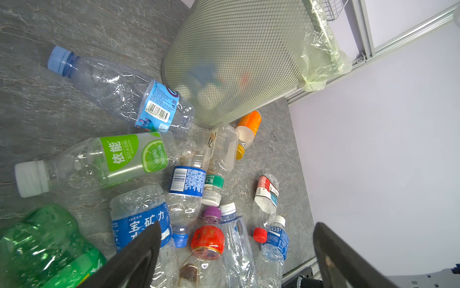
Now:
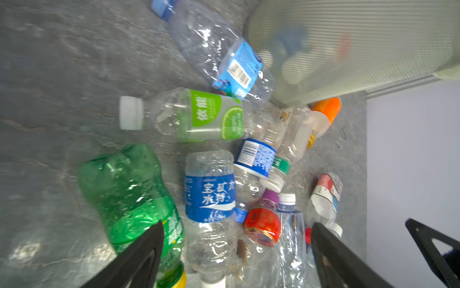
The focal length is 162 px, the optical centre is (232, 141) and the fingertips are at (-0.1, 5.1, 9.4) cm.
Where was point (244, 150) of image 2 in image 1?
[174, 177]
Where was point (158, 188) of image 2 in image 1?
[73, 244]
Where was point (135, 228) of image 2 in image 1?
out of view
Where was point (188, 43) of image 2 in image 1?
[97, 93]
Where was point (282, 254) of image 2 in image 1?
[234, 261]
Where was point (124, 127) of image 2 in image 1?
[25, 195]
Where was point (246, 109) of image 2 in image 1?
[168, 140]
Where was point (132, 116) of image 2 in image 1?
[33, 181]
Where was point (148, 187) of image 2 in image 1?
[60, 247]
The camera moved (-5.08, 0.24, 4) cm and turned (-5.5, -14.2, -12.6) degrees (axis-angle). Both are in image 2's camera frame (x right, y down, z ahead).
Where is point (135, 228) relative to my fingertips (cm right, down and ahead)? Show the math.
In image 1: out of view, so can't triangulate
Depth by eye ≈ 14.0 cm
Right of the camera ≈ -8.5 cm
Down from the camera ≈ 7.0 cm
From the fingertips = (right, down, depth) - fingertips = (-8.5, 7.0, 14.0) - (-0.1, 5.1, 9.4) = (-8.4, 1.9, 4.6) cm
Between the fingers? no
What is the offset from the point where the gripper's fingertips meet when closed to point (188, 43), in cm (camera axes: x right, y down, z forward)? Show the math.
In image 1: (97, 93)
Lens distortion: small
With the camera's turn undone = (97, 93) rotated by (5.5, 14.2, 12.6) degrees = (164, 62)
Disparity in x = 164 - 188 = -24 px
Pixels from centre = 164 - 232 = -68 px
Depth = (focal length * move right - pixels from centre * move ahead) / disparity = (162 * (-5.08) - (-68) * 4) / (-24) = (-822.96 - (-272)) / (-24) = -550.96 / (-24) = 23.0 cm
Right of the camera ≈ -6.4 cm
Down from the camera ≈ -13.0 cm
From the fingertips = (right, down, depth) - fingertips = (-6.4, -13.0, 23.0) - (-0.1, 5.1, 9.4) = (-6.3, -18.1, 13.6) cm
Between the fingers? no
